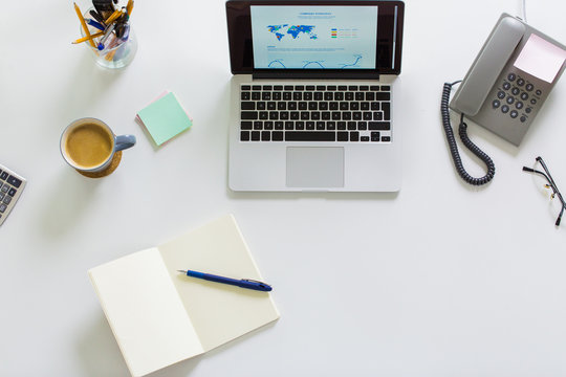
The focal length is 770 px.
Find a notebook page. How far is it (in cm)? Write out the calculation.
Pixel: (217, 297)
Opposite edges: (195, 229), (240, 335)
Apparent size = √((240 - 195)² + (335 - 229)²) = 115 px
Physical size ≈ 19.9 cm
Depth = focal length · physical size / apparent size = 770 · 19.9 / 115 = 133.2 cm
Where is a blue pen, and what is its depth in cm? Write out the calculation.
Pixel: (230, 281)
Opposite edges: (177, 270), (271, 288)
Apparent size = √((271 - 177)² + (288 - 270)²) = 96 px
Physical size ≈ 16.5 cm
Depth = focal length · physical size / apparent size = 770 · 16.5 / 96 = 132.3 cm
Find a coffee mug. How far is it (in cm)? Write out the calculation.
Pixel: (91, 145)
Opposite edges: (60, 146), (134, 142)
Apparent size = √((134 - 60)² + (146 - 142)²) = 74 px
Physical size ≈ 12.7 cm
Depth = focal length · physical size / apparent size = 770 · 12.7 / 74 = 132.1 cm
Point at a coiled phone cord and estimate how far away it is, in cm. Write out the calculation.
Pixel: (464, 141)
Opposite edges: (444, 83), (481, 184)
Apparent size = √((481 - 444)² + (184 - 83)²) = 108 px
Physical size ≈ 18.9 cm
Depth = focal length · physical size / apparent size = 770 · 18.9 / 108 = 134.7 cm
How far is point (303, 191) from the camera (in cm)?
135.2
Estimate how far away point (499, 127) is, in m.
1.351
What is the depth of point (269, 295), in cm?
133.2
